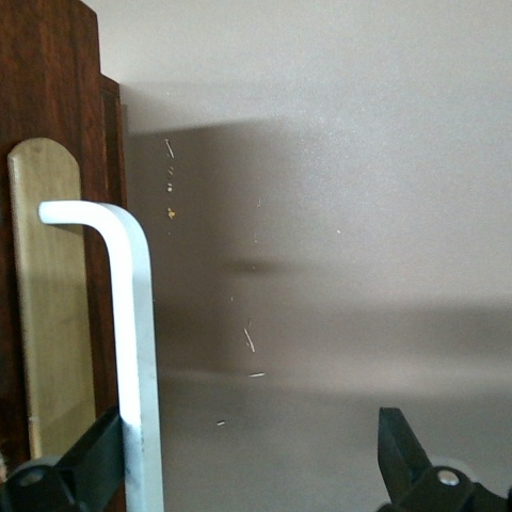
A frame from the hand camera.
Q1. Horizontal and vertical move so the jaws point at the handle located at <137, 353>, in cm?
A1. 3.6 centimetres to the left, then 3.5 centimetres up

